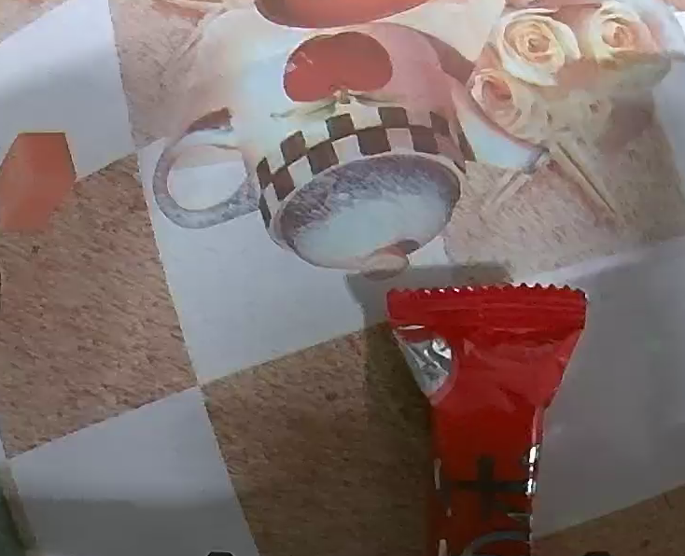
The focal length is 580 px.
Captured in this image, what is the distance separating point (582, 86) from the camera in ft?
0.445

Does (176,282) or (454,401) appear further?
(176,282)

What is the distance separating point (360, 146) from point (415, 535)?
9.6 cm

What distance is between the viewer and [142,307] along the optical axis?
141 mm

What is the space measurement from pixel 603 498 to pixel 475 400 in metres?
0.050

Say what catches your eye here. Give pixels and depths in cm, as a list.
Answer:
- red packet [487,470]: 10.9 cm
- table [328,358]: 13.5 cm

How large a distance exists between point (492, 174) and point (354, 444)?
73mm

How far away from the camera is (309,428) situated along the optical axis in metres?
0.134

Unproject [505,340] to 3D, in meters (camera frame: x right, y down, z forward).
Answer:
(0.033, 0.012, 0.114)

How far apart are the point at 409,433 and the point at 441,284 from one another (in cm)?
3.6

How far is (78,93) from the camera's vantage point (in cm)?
14.9

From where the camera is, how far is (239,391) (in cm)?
13.7

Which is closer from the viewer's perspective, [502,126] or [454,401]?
[454,401]

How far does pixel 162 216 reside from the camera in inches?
5.61

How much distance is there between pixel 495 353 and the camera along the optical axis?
0.372 feet

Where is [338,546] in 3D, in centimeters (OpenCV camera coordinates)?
(-0.2, 6.6, 13.1)

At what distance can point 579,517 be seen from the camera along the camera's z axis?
126mm
